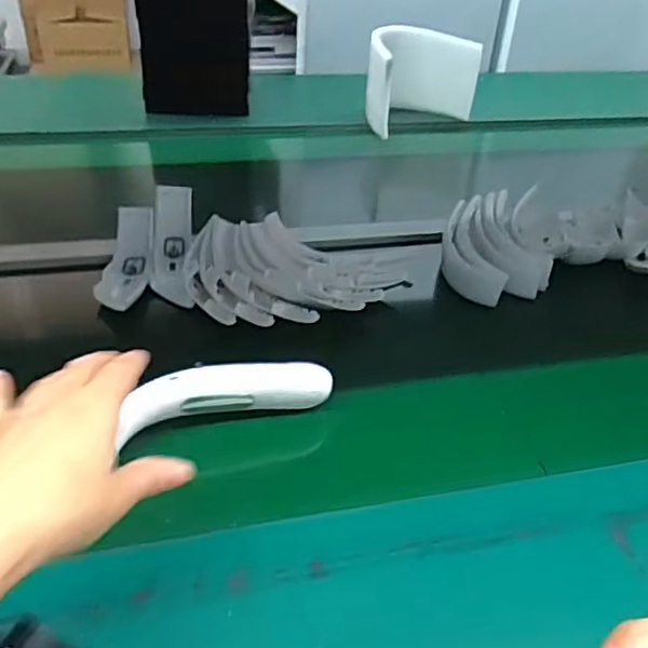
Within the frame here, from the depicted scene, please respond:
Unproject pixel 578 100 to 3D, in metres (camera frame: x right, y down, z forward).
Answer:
(0.625, -0.548, 1.551)

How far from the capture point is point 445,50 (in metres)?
1.106

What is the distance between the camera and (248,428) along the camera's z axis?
57.3cm

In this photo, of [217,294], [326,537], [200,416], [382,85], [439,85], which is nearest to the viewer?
[326,537]

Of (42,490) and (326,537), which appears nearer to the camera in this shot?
(42,490)

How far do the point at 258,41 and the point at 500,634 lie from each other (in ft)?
5.299

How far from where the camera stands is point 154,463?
0.310 meters

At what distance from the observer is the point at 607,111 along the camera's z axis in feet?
5.095

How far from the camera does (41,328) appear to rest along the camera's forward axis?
1343 mm

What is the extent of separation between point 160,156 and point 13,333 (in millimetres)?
490

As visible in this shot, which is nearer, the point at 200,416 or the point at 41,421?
the point at 41,421

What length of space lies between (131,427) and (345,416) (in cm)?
19.2

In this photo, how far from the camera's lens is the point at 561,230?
2.643 ft

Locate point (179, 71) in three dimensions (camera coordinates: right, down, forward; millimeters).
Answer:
(-255, -447, 1118)

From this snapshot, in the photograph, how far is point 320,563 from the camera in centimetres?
41.4

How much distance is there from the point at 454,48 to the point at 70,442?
104.3cm

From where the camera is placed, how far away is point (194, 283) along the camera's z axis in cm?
66.4

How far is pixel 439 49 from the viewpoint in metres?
1.105

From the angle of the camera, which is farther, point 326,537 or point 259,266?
point 259,266

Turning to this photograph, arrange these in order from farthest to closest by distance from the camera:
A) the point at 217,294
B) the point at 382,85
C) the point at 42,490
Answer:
the point at 382,85
the point at 217,294
the point at 42,490

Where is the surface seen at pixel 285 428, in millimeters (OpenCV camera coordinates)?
(-35, 95, 577)

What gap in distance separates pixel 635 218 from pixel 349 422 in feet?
1.643
